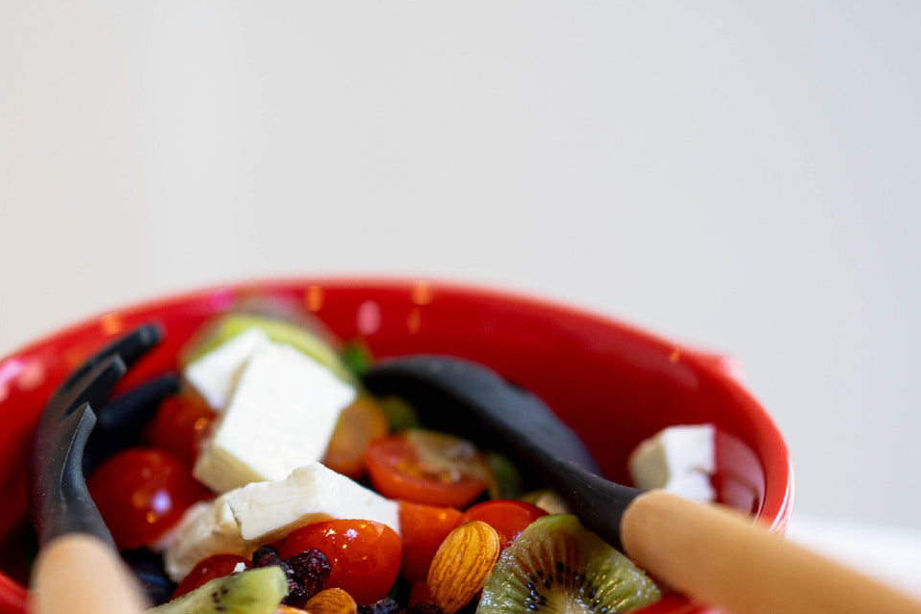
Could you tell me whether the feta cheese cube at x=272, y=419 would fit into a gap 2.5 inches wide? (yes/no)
Yes.
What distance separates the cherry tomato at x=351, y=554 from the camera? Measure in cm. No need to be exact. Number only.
45
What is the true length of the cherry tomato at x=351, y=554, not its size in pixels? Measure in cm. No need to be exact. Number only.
3
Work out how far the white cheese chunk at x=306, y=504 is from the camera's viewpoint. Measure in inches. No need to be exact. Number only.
18
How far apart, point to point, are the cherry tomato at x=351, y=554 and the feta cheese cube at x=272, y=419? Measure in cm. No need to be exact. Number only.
6
